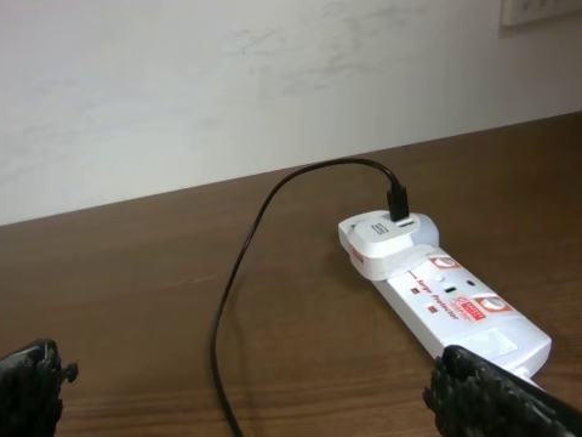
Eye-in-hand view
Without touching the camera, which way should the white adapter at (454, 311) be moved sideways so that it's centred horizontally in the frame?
left

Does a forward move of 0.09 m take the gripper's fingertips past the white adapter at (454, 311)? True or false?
false

